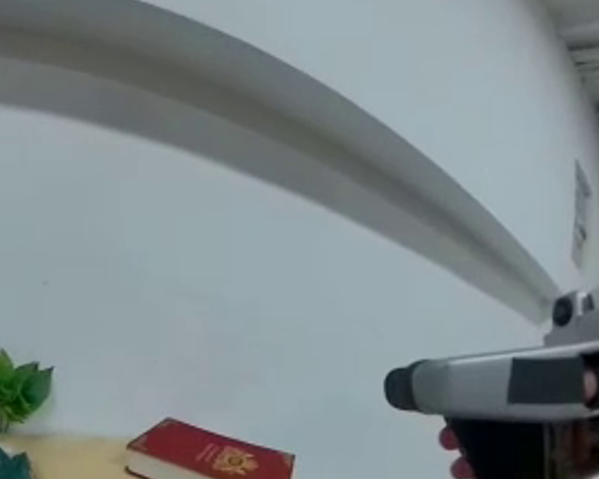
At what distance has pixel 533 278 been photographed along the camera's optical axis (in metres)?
1.50

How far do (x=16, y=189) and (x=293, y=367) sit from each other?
2.270 ft

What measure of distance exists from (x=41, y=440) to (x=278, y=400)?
53.4cm

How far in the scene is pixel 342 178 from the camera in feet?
2.92

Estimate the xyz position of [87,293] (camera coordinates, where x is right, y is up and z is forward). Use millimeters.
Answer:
(-377, -78, 525)

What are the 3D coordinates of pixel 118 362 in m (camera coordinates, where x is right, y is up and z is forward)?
(-0.339, -0.217, 0.538)

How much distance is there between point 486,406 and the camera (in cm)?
12.5

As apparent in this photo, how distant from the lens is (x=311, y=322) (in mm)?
803

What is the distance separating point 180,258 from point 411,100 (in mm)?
639

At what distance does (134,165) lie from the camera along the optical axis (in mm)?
601

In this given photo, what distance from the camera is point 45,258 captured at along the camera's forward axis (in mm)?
491

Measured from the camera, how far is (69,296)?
0.51m

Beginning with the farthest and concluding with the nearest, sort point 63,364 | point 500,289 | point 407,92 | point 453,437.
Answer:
point 500,289, point 407,92, point 63,364, point 453,437

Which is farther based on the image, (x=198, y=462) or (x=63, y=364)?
(x=63, y=364)

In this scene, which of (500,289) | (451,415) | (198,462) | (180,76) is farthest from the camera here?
(500,289)

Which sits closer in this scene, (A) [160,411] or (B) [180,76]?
(A) [160,411]

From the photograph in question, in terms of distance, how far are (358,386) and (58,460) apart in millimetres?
772

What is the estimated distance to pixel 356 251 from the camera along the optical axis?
2.958ft

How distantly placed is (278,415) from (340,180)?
0.60 m

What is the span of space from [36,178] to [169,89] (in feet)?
1.01

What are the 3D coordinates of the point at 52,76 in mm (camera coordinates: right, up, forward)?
(-422, 334, 527)

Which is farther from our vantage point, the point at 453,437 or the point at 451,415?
the point at 453,437

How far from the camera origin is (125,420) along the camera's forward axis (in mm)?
527
